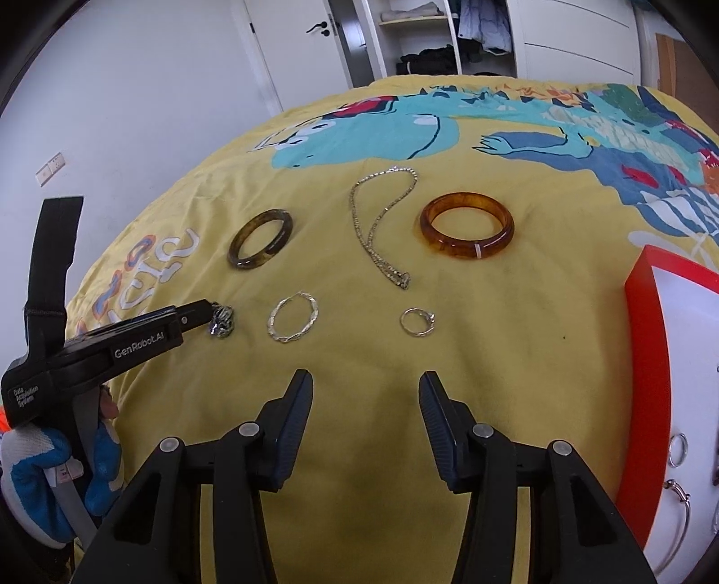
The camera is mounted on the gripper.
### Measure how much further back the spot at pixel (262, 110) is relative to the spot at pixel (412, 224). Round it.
approx. 60 inches

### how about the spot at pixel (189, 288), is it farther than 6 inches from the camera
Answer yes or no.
yes

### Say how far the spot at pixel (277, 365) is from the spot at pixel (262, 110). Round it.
approx. 95 inches

